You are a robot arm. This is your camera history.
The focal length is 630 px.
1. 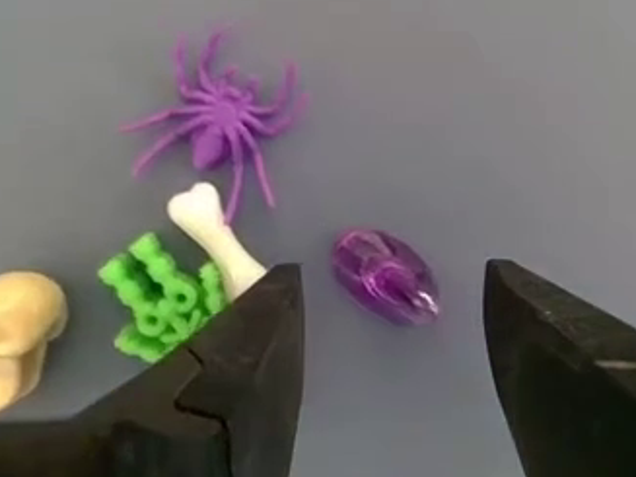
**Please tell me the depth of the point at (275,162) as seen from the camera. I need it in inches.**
5 inches

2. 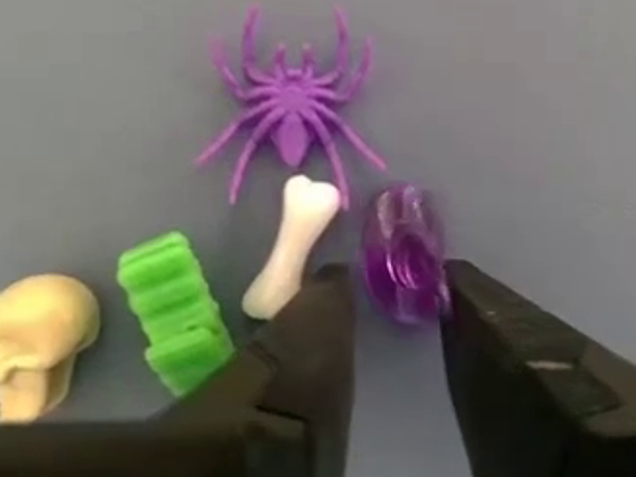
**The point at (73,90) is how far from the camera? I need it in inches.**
4 inches

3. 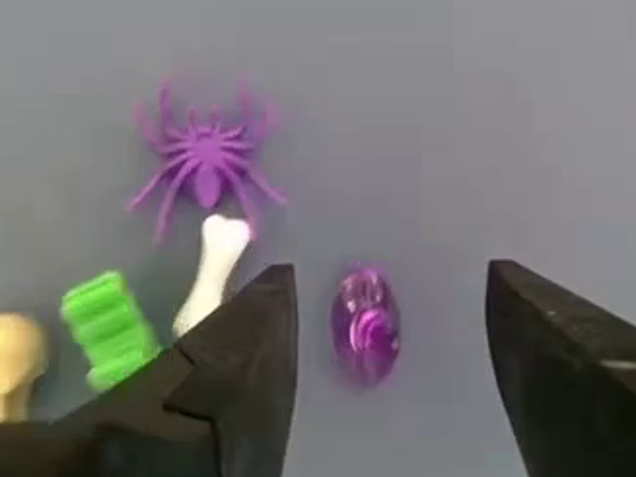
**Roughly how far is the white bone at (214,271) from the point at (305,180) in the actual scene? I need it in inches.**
1 inch

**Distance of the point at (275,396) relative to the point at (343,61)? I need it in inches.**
3 inches

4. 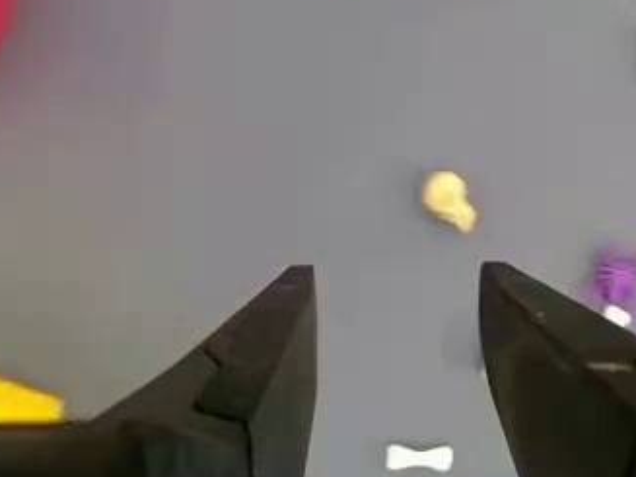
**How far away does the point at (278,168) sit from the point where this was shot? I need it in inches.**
10 inches

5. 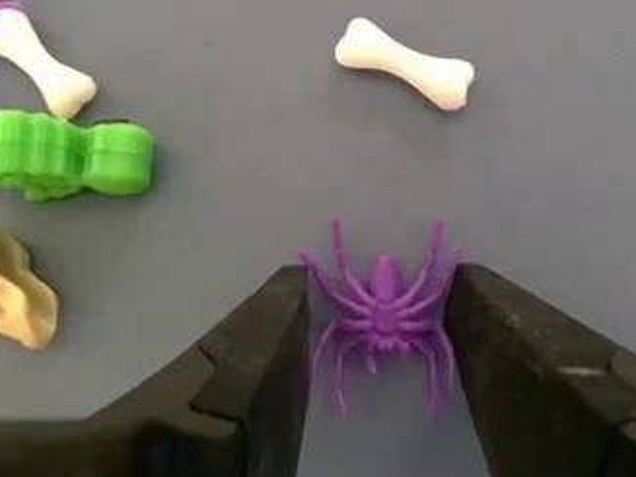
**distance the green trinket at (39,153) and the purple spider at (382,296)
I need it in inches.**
2 inches

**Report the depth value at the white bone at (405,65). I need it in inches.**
4 inches

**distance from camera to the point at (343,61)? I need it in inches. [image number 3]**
5 inches

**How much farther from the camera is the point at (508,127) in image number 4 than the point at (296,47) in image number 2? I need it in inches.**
6 inches

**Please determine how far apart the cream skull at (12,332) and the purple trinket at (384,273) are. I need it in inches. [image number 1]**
3 inches

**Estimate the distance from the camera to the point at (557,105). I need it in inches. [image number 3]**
5 inches

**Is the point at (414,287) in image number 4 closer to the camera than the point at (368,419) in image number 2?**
nope

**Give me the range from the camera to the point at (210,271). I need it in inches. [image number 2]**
4 inches

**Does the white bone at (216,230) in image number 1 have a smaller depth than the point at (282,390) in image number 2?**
nope

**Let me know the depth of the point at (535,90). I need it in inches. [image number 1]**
5 inches

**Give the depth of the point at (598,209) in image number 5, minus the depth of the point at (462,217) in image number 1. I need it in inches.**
-1 inch

